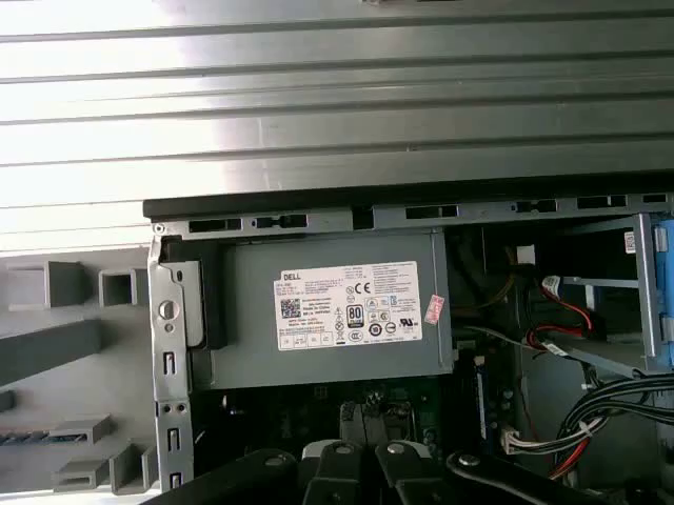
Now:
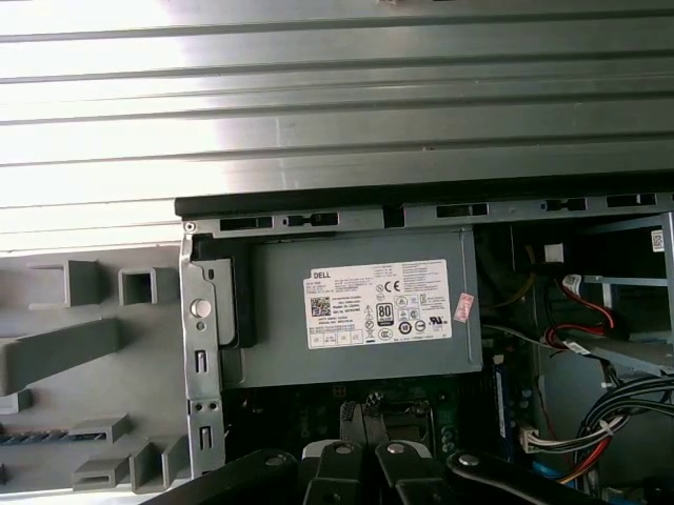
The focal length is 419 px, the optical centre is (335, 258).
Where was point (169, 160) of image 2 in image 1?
[151, 161]
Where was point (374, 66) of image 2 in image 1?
[357, 67]
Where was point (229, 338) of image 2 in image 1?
[197, 340]
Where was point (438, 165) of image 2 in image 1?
[421, 166]
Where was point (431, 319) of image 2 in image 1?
[401, 321]
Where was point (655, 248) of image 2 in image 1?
[628, 250]
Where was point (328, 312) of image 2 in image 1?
[298, 314]
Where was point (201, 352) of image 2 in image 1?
[170, 354]
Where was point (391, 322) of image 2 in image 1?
[361, 324]
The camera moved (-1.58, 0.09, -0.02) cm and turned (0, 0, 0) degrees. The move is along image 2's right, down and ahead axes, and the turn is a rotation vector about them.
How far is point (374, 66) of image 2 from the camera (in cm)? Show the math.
Same point in image 1: (357, 67)
Lens distortion: small
Without the rotation = (357, 67) rotated by (0, 0, 0) degrees = (357, 67)
Disparity in x = 357 - 374 = -17 px
Pixels from centre = 357 - 335 = 22 px
Depth = (focal length * move right - pixels from centre * move ahead) / disparity = (419 * (-1.58) - 22 * (-0.02)) / (-17) = (-662.02 - (-0.44)) / (-17) = -661.58 / (-17) = 38.9 cm
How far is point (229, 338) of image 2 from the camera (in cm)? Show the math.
Same point in image 1: (197, 340)
Lens distortion: small
Without the rotation = (197, 340) rotated by (0, 0, 0) degrees = (197, 340)
Disparity in x = 197 - 229 = -32 px
Pixels from centre = 197 - 335 = -138 px
Depth = (focal length * move right - pixels from centre * move ahead) / disparity = (419 * (-1.58) - (-138) * (-0.02)) / (-32) = (-662.02 - 2.76) / (-32) = -664.78 / (-32) = 20.8 cm
